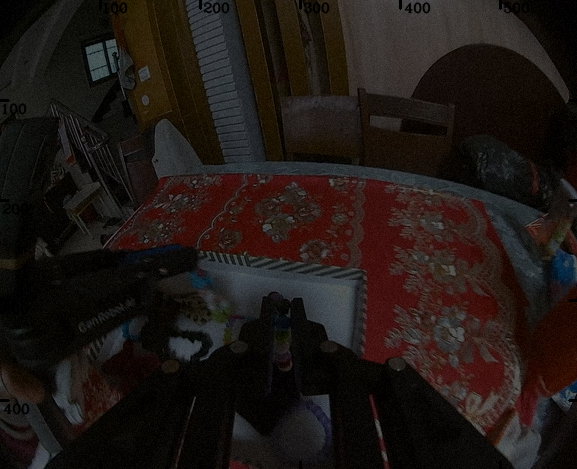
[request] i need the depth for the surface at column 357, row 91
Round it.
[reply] 0.61 metres
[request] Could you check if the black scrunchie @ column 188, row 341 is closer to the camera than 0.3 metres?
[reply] yes
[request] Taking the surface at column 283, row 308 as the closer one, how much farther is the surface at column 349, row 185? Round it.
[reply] 0.30 metres
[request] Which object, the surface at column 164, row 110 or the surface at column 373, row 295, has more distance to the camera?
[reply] the surface at column 164, row 110
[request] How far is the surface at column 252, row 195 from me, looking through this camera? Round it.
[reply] 0.46 metres
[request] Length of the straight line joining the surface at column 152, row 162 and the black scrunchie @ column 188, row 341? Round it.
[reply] 0.98 metres
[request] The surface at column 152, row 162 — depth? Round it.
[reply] 0.90 metres
